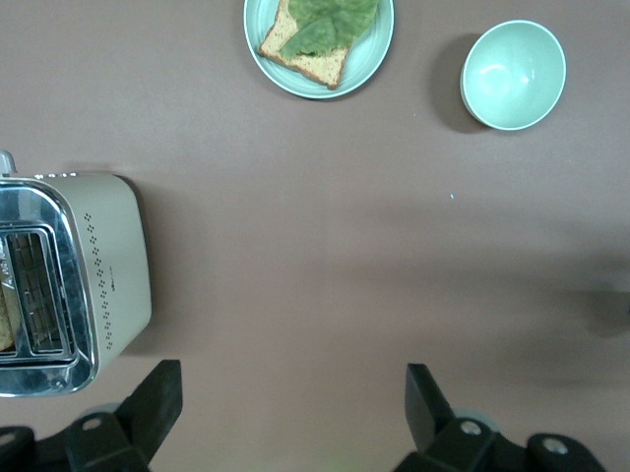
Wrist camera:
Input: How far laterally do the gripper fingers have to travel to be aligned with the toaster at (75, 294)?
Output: 25.6 cm left
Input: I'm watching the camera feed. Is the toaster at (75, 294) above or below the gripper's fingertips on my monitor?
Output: above
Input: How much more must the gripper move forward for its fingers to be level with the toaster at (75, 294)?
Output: 24.9 cm
